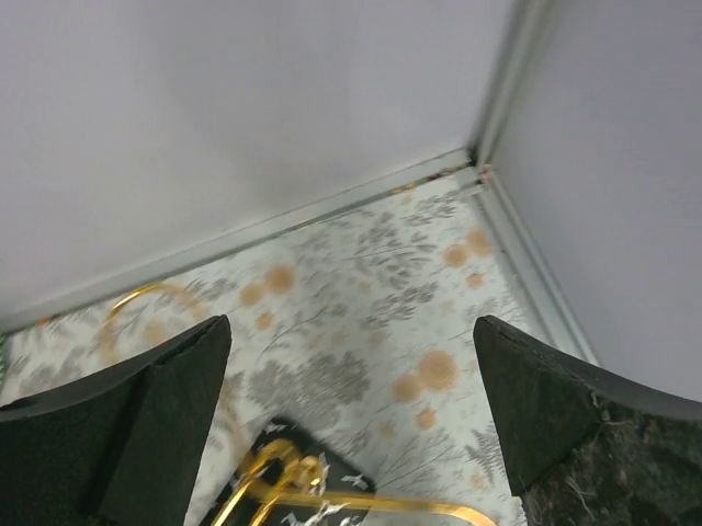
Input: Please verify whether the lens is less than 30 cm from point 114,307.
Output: no
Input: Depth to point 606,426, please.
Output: It's 7 cm away.
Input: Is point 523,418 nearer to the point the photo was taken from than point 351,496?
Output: yes
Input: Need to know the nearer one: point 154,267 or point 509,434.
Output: Point 509,434 sits closer.
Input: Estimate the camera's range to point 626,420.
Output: Around 7 cm.
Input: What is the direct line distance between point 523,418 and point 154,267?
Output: Just about 55 cm.
